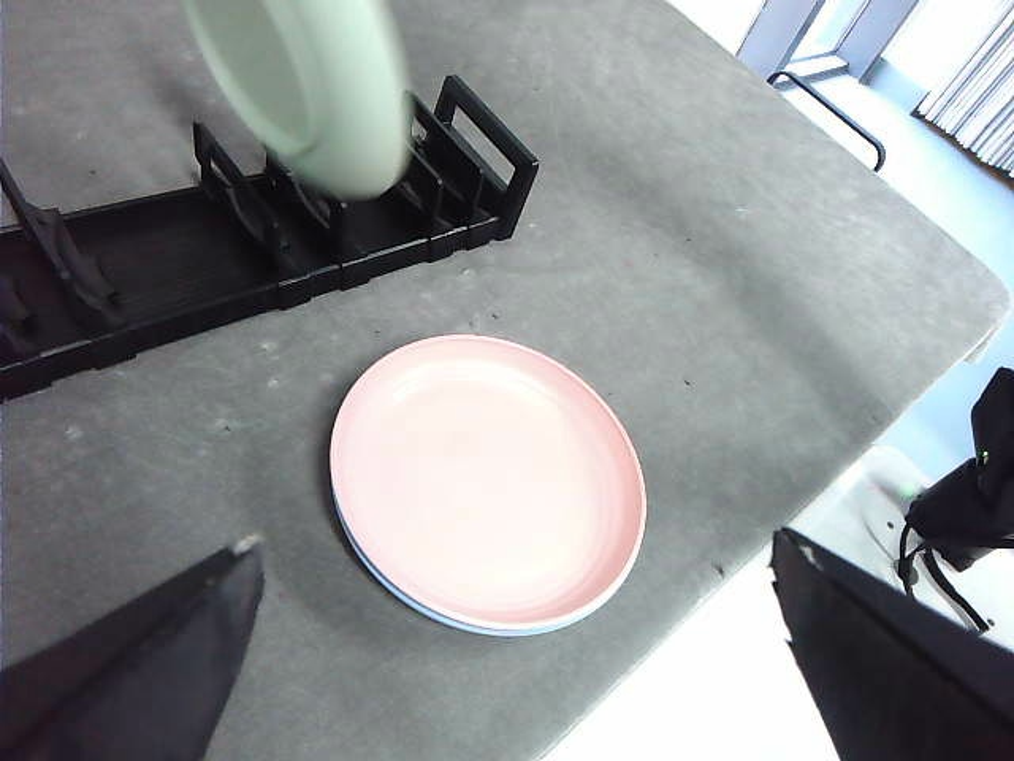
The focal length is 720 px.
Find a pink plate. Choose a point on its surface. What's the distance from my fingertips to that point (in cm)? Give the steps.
Where the fingertips would meet: pixel (524, 553), depth ≈ 12.3 cm
Pink plate: pixel (487, 479), depth ≈ 46.3 cm
Forward = object depth − fingertip depth = 46.3 − 12.3 = 34.0 cm
Right of the fingertips ≈ -2.1 cm
Down from the fingertips ≈ 3.4 cm
Distance = √(forward² + right² + down²) = √(34.0² + (-2.1)² + 3.4²) = 34.2 cm
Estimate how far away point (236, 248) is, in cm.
51.8
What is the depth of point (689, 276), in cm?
67.7
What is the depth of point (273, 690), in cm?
36.2
